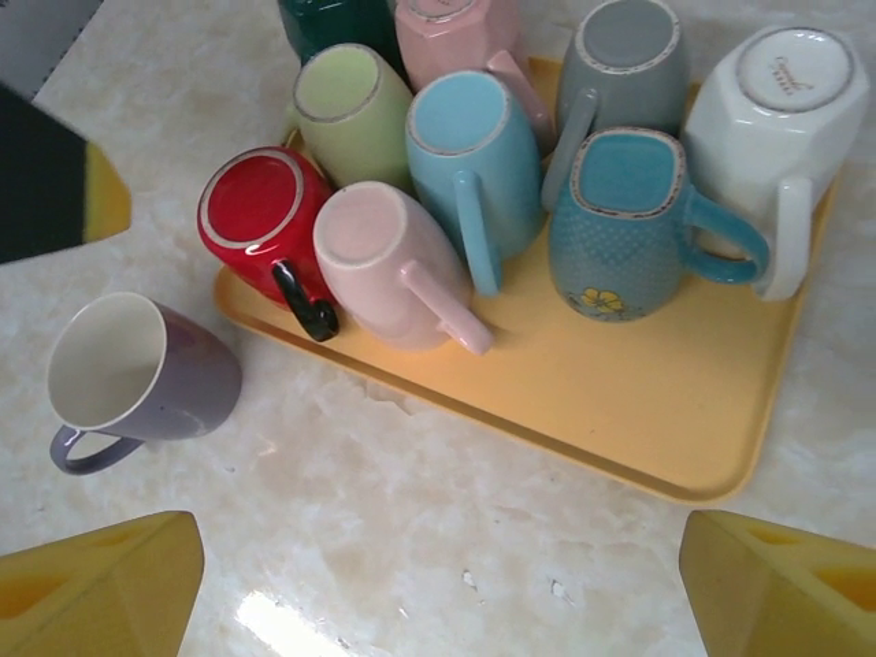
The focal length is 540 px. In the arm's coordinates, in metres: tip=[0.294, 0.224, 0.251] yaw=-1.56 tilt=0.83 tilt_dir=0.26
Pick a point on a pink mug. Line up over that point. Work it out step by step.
Pink mug: pixel (390, 266)
Going straight down, the gripper lands at: (546, 532)
Offset right in the picture ≈ -0.061 m
Offset up in the picture ≈ 0.129 m
Picture right, in the arm's axes = (cos(yaw), sin(yaw)) = (cos(-1.56), sin(-1.56)) = (0.011, -1.000)
Picture up, in the arm's axes = (-sin(yaw), cos(yaw)) = (1.000, 0.011)
Move = offset right * picture right + offset up * picture up = -0.061 * (0.011, -1.000) + 0.129 * (1.000, 0.011) = (0.128, 0.062) m
Target = tip + move = (0.294, 0.224) + (0.128, 0.062) = (0.422, 0.286) m
Distance to move = sqrt(0.128^2 + 0.062^2) = 0.142 m
Lined up already (within 0.02 m)? 0.142 >= 0.02, so no
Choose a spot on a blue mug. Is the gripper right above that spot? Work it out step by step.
Blue mug: pixel (627, 212)
Going straight down, the gripper lands at: (546, 532)
Offset right in the picture ≈ 0.055 m
Offset up in the picture ≈ 0.138 m
Picture right, in the arm's axes = (cos(yaw), sin(yaw)) = (cos(-1.56), sin(-1.56)) = (0.011, -1.000)
Picture up, in the arm's axes = (-sin(yaw), cos(yaw)) = (1.000, 0.011)
Move = offset right * picture right + offset up * picture up = 0.055 * (0.011, -1.000) + 0.138 * (1.000, 0.011) = (0.139, -0.053) m
Target = tip + move = (0.294, 0.224) + (0.139, -0.053) = (0.433, 0.171) m
Distance to move = sqrt(0.139^2 + (-0.053)^2) = 0.149 m
Lined up (within 0.02 m)? 0.149 >= 0.02, so no
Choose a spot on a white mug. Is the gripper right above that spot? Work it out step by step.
White mug: pixel (776, 115)
Going straight down, the gripper lands at: (546, 532)
Offset right in the picture ≈ 0.123 m
Offset up in the picture ≈ 0.172 m
Picture right, in the arm's axes = (cos(yaw), sin(yaw)) = (cos(-1.56), sin(-1.56)) = (0.011, -1.000)
Picture up, in the arm's axes = (-sin(yaw), cos(yaw)) = (1.000, 0.011)
Move = offset right * picture right + offset up * picture up = 0.123 * (0.011, -1.000) + 0.172 * (1.000, 0.011) = (0.173, -0.121) m
Target = tip + move = (0.294, 0.224) + (0.173, -0.121) = (0.467, 0.103) m
Distance to move = sqrt(0.173^2 + (-0.121)^2) = 0.211 m
Lined up (within 0.02 m)? 0.211 >= 0.02, so no
